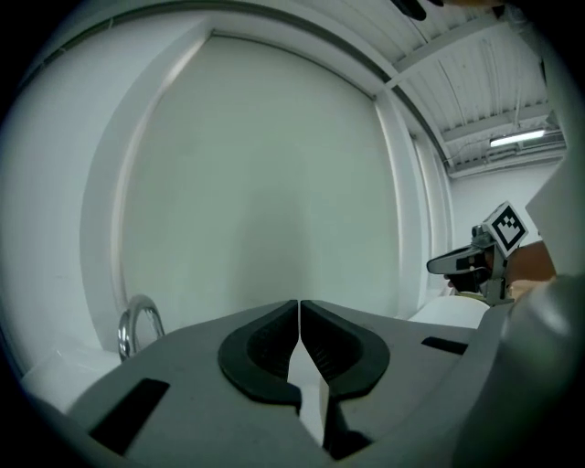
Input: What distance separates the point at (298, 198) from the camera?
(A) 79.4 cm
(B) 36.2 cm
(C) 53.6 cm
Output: C
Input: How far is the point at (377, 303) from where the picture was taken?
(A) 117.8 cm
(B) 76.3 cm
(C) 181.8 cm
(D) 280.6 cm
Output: B
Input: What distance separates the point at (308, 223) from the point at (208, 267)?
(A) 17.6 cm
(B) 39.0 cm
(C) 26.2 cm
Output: B
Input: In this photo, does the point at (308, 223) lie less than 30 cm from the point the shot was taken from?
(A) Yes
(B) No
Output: B
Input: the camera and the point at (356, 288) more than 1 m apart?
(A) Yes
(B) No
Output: B
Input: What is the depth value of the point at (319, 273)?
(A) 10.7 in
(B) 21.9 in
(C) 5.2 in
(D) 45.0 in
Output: B
